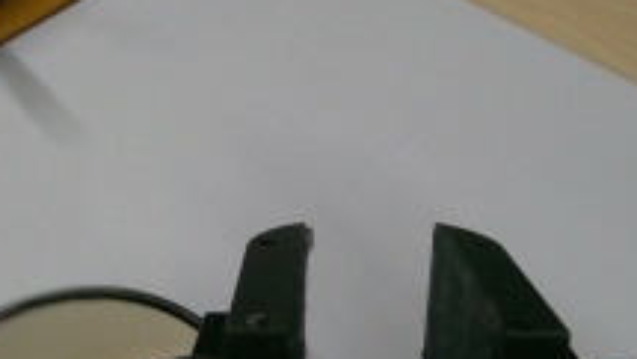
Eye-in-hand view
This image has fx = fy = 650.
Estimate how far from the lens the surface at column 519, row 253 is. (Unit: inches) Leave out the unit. 10.1
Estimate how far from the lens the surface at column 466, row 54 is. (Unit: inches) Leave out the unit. 12.8
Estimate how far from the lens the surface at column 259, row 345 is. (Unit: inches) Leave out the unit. 2.9
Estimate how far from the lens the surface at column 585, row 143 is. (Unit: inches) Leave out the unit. 11.3
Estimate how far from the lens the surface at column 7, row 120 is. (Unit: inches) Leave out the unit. 12.8
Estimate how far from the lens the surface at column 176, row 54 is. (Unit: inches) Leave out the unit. 13.5
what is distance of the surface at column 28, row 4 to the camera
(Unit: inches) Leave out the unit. 14.7
